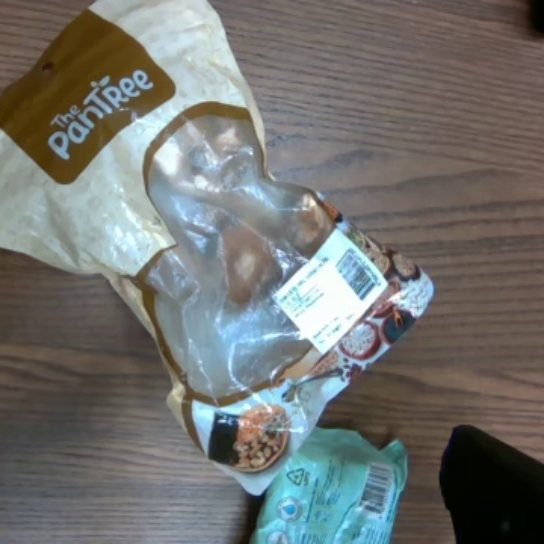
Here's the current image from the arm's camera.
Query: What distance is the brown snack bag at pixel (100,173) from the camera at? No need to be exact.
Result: The depth is 20 centimetres.
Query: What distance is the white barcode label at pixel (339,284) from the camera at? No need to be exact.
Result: The depth is 23 centimetres.
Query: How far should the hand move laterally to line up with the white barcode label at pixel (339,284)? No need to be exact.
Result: It's 6 centimetres right.
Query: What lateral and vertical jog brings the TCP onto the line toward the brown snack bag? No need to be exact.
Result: Roughly 4 centimetres left and 2 centimetres up.
